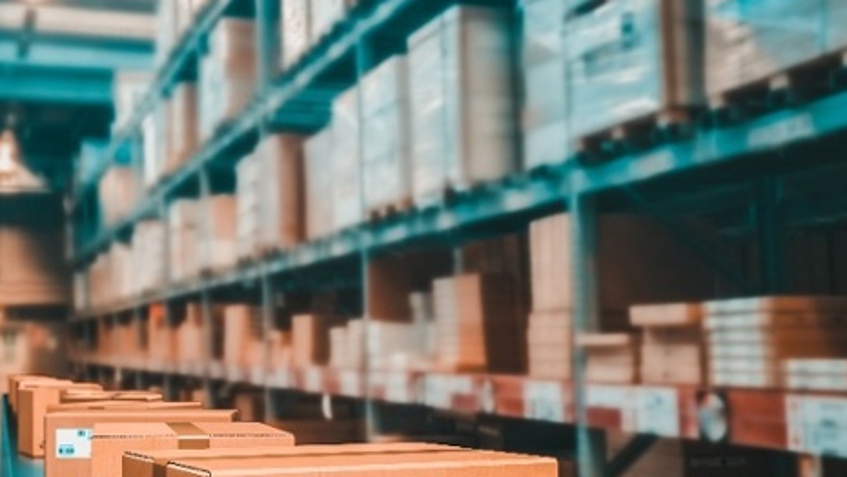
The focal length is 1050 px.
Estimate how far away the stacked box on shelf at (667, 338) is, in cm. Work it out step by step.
Opposite edges: (667, 302), (667, 384)
Real span: about 21.7 cm
Apparent span = 384 - 302 = 82 px
Distance = focal length * real span / apparent span = 1050 * 21.7 / 82 = 277.9 cm
